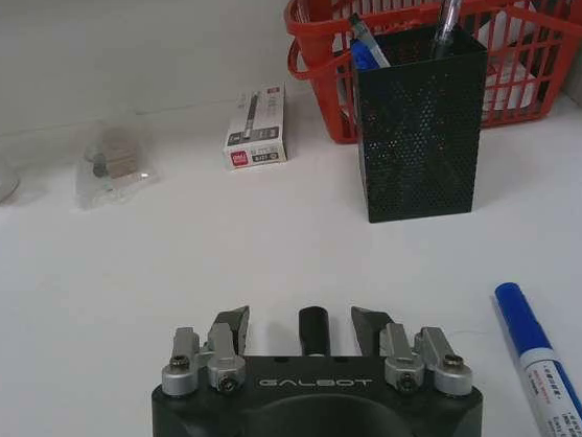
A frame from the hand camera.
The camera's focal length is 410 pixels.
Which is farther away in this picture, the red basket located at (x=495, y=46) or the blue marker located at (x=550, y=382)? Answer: the red basket
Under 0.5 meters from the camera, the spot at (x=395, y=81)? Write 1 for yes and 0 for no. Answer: 1
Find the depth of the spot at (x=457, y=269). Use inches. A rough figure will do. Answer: 9 inches
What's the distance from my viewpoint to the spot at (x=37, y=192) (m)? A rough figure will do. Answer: 0.40 meters
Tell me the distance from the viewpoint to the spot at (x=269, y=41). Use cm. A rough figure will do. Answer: 46 centimeters
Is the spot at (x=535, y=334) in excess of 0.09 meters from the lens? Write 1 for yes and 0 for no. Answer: 1
